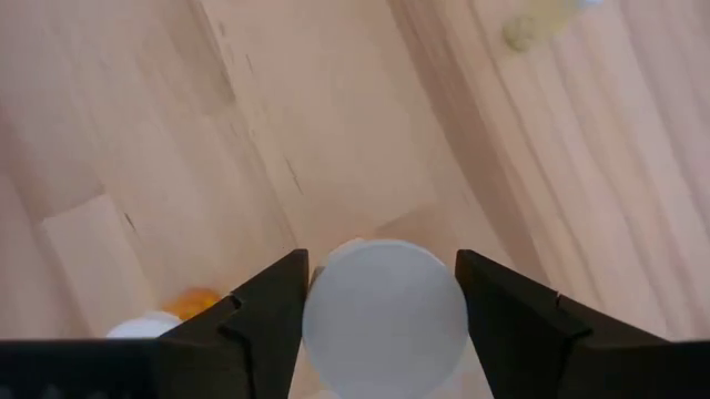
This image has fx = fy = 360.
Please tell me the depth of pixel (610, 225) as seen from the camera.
Depth: 24.1 cm.
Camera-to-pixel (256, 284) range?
That's 7.9 cm.
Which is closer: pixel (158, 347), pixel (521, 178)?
Pixel (158, 347) is closer.
